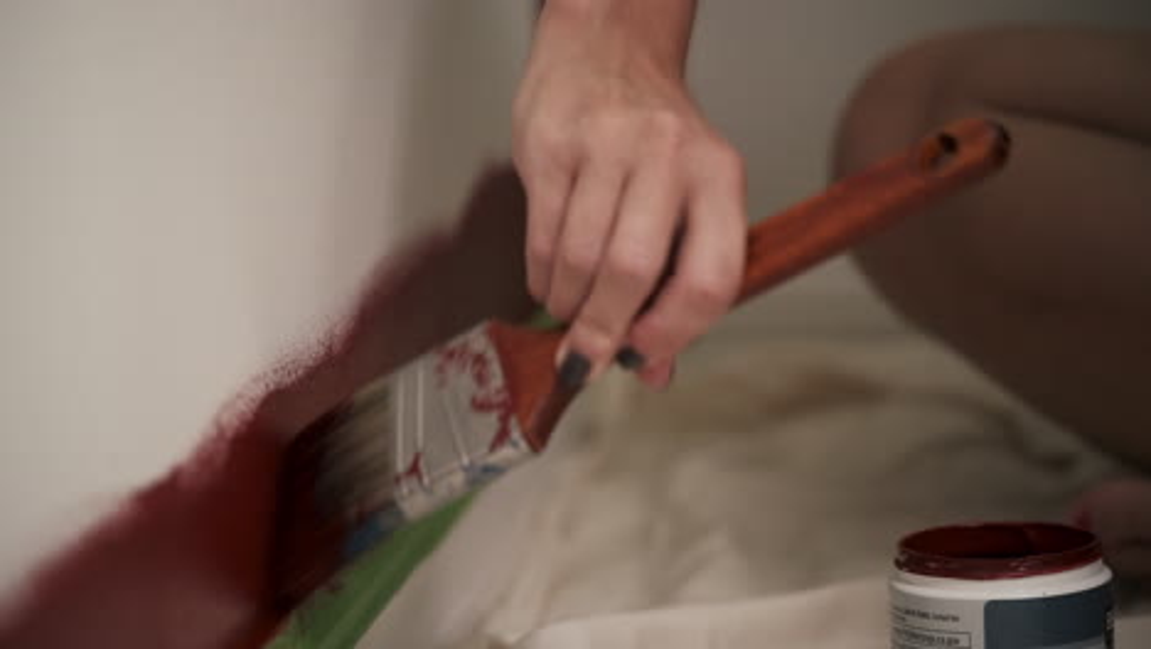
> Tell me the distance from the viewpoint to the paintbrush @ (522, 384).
679 mm or so.
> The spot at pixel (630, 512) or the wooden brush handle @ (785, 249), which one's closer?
That would be the wooden brush handle @ (785, 249).
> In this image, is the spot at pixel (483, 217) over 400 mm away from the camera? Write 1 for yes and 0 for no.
1
